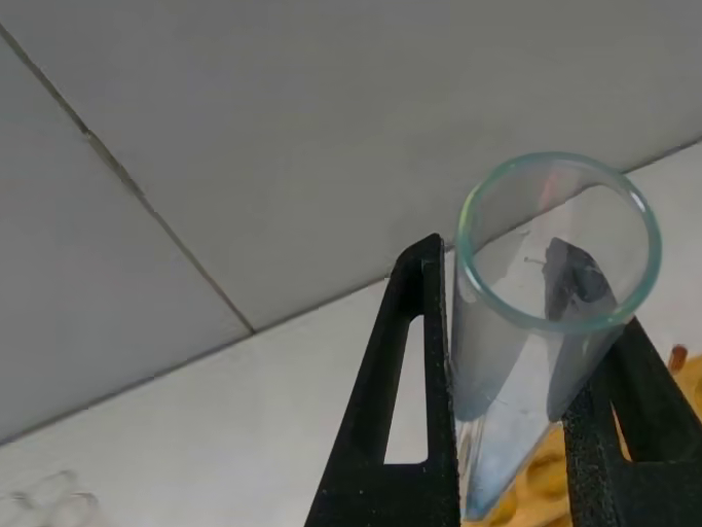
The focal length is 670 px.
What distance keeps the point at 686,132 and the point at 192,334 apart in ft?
1.276

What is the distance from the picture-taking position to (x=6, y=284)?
0.404m

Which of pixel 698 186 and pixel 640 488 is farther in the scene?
pixel 698 186

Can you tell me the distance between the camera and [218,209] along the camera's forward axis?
404mm

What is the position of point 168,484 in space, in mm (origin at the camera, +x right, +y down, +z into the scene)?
(-117, 143, 446)

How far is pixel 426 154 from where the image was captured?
41.6cm

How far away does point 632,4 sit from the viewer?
37.3cm

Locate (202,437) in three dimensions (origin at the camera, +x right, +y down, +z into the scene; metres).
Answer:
(-0.097, 0.117, 0.458)

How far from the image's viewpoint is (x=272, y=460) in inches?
17.07

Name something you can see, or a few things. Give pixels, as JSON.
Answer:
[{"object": "tube", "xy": [533, 328]}]

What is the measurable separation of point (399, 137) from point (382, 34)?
7.0cm

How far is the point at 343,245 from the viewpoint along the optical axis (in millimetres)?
456

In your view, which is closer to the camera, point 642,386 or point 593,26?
point 642,386

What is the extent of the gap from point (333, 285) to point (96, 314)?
0.153m

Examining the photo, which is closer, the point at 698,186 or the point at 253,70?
the point at 253,70

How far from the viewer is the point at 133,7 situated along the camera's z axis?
0.305 metres

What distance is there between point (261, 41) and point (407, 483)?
0.291 m

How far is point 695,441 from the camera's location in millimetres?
77
